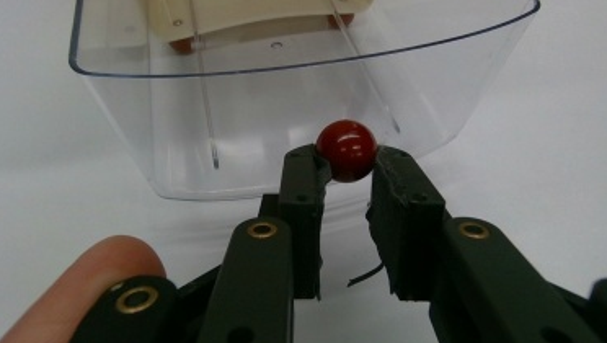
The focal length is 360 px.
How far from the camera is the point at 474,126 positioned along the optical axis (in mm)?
175

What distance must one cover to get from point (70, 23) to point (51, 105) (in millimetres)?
76

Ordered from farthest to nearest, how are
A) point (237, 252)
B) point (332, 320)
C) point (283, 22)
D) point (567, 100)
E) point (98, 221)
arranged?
point (283, 22) → point (567, 100) → point (98, 221) → point (332, 320) → point (237, 252)

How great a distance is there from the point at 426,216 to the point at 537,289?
0.024 meters

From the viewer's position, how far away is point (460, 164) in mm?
161

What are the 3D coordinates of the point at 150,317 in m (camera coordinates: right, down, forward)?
(-0.023, 0.022, 0.055)

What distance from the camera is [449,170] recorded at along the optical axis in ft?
0.520

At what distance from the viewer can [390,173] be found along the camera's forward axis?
8.8 centimetres

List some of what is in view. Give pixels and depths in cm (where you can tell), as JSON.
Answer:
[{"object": "small red ball", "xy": [346, 149], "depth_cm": 9.6}, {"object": "clear plastic tray", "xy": [128, 97]}]

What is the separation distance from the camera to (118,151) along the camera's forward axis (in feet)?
0.541

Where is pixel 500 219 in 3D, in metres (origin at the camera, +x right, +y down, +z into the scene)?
(0.081, 0.020, 0.144)

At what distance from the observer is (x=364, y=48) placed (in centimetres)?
21.1

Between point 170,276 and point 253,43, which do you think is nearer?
point 170,276

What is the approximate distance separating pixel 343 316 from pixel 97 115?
0.152 m

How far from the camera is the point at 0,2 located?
0.238 meters

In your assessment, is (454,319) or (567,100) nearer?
(454,319)

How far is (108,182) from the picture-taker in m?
0.155

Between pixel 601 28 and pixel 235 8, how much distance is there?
0.767 feet
